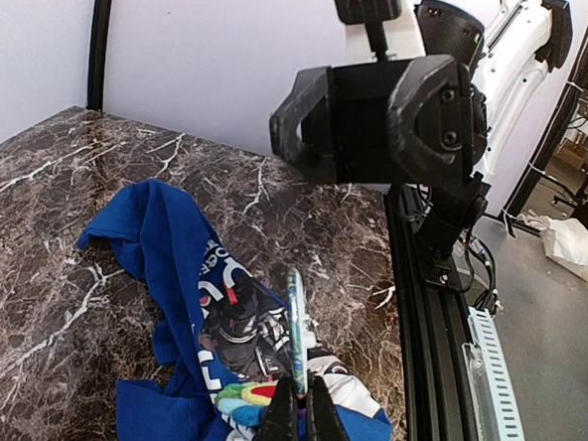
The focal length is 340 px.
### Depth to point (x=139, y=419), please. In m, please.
About 0.194 meters

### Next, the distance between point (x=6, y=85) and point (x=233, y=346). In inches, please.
About 23.4 inches

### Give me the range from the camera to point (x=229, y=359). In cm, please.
About 24.7 centimeters

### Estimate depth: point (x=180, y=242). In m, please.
About 0.304 meters

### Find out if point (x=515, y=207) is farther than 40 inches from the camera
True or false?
False

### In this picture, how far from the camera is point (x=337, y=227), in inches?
About 20.1 inches

